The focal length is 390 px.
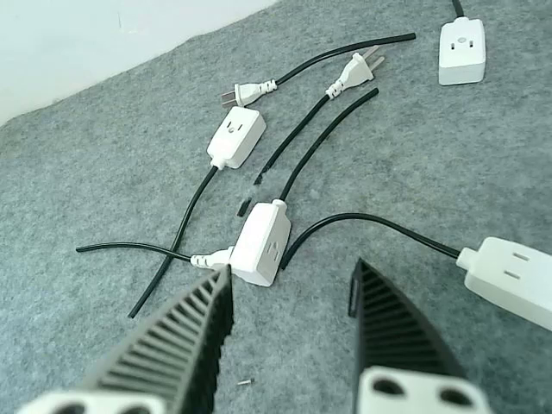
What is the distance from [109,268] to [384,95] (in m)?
0.260

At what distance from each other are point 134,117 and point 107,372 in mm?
377

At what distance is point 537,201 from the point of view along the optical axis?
0.740ft

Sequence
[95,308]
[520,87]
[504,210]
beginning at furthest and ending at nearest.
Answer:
[95,308] > [520,87] > [504,210]

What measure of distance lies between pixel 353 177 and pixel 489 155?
0.286 ft

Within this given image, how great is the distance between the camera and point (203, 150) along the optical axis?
0.349 m

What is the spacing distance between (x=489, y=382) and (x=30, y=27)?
1.700ft

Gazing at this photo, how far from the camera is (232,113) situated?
0.331 m

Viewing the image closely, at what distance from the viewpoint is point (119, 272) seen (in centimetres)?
30.8

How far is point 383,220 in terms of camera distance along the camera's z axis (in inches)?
9.88

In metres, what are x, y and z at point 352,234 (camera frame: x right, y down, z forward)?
(0.051, 0.017, 0.255)

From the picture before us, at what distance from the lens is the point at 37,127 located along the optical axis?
477 mm

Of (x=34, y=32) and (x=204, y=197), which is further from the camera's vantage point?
(x=34, y=32)

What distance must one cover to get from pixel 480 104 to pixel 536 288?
0.474ft

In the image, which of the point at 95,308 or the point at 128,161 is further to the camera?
the point at 128,161

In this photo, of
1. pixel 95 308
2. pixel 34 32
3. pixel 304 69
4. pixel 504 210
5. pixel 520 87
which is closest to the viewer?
pixel 504 210

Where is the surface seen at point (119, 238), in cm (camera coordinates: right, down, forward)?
(-13.1, 2.6, 32.9)

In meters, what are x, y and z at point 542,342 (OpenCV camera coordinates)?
(0.131, 0.066, 0.189)

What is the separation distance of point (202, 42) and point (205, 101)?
0.105m

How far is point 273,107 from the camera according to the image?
13.75 inches

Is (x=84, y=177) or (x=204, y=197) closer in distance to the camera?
(x=204, y=197)

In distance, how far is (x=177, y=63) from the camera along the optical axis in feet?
1.451

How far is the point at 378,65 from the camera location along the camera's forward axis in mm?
323
